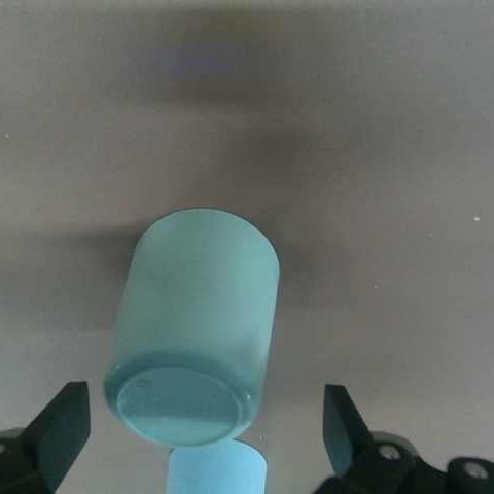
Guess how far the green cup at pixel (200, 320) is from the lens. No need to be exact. Close to 5 inches.
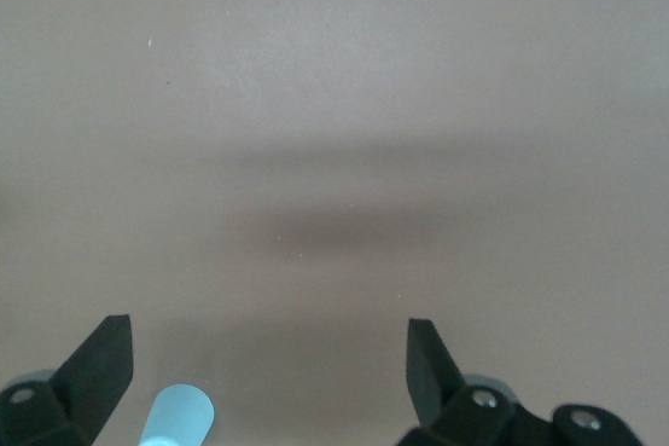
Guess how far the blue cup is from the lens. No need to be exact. Close to 20 inches.
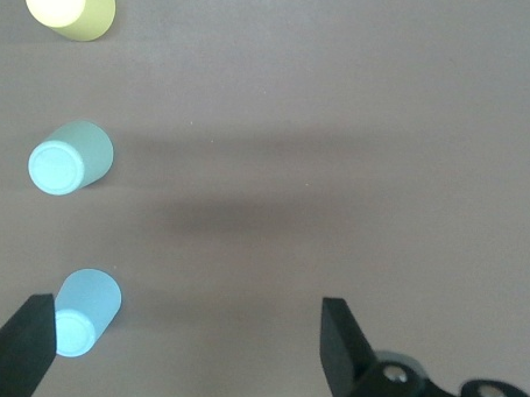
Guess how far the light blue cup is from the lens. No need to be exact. Close to 19 inches.
